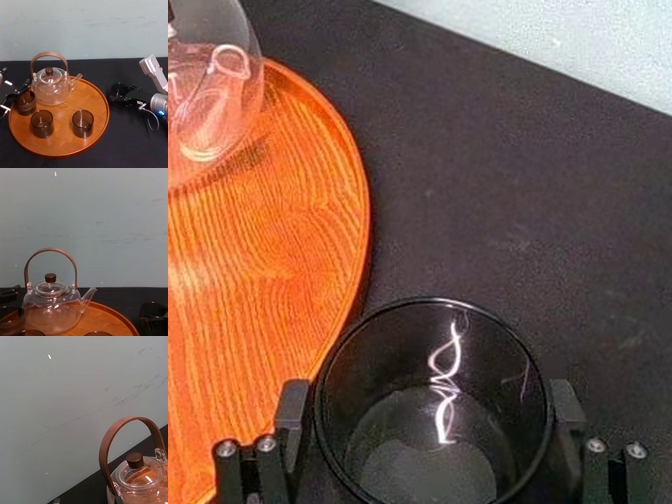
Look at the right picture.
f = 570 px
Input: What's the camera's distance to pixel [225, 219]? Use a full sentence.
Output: The range from the camera to pixel [225, 219] is 277 millimetres.
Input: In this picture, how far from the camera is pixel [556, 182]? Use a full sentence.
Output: The range from the camera to pixel [556, 182] is 291 millimetres.
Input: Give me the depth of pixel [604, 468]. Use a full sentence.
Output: Pixel [604, 468] has a depth from the camera of 151 millimetres.
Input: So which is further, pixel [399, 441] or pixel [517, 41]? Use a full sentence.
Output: In terms of distance to the camera, between pixel [399, 441] and pixel [517, 41] the larger belongs to pixel [517, 41].
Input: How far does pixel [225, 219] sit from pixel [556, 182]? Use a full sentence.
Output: The 3D distance between pixel [556, 182] and pixel [225, 219] comes to 166 millimetres.
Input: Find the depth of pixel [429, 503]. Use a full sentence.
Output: Along the camera's viewing axis, pixel [429, 503] is 187 millimetres out.
